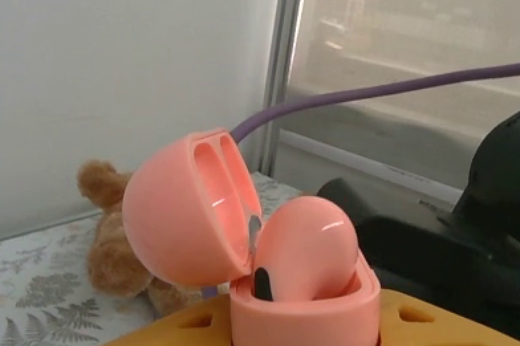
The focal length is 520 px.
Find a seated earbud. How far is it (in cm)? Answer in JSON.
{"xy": [305, 252], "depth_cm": 7.0}
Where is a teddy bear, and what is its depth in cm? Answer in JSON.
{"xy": [117, 272], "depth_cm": 45.6}
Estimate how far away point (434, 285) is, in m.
0.185
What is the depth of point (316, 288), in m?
0.070
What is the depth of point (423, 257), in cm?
18.0
